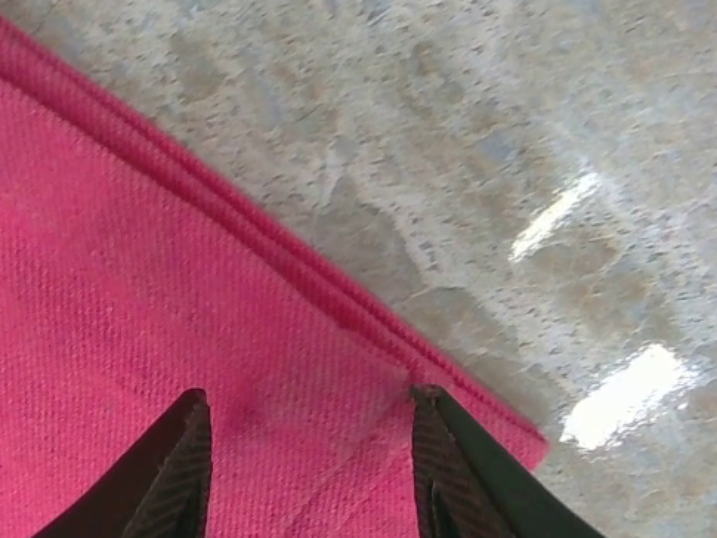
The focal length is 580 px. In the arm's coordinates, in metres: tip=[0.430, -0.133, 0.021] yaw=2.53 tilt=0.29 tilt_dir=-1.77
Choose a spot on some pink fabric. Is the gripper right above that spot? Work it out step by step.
Pink fabric: at (40, 271)
Spot straight below the gripper: (319, 387)
Offset right in the image ~ -0.052 m
Offset up in the image ~ 0.021 m
Image right, in the arm's axes = (cos(yaw), sin(yaw)) = (cos(2.53), sin(2.53)) = (-0.819, 0.574)
Image up, in the arm's axes = (-sin(yaw), cos(yaw)) = (-0.574, -0.819)
Move = offset right * image right + offset up * image up = -0.052 * (-0.819, 0.574) + 0.021 * (-0.574, -0.819) = (0.031, -0.047) m
New position = tip + move = (0.430, -0.133) + (0.031, -0.047) = (0.461, -0.180) m
Distance to move = sqrt(0.031**2 + (-0.047)**2) = 0.056 m
Lined up (within 0.02 m)? 0.056 >= 0.02, so no
